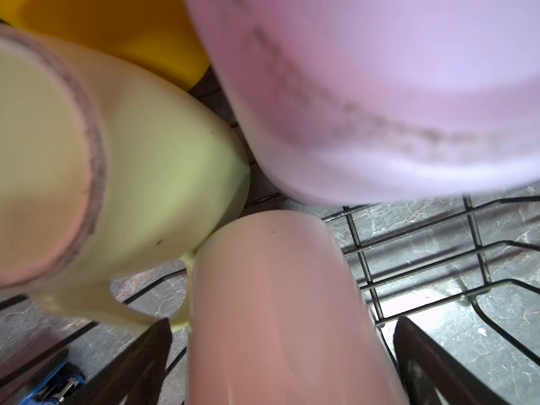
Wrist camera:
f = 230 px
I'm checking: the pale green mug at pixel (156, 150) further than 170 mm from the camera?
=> no
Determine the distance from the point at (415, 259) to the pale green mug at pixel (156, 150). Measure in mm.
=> approx 187 mm
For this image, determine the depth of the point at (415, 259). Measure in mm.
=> Roughly 171 mm from the viewpoint.
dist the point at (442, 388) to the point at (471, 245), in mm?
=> I get 146 mm.
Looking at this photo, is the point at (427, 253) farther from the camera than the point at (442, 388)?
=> yes
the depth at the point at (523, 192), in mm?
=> 161 mm from the camera.
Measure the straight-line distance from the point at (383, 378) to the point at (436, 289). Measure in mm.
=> Just about 140 mm.
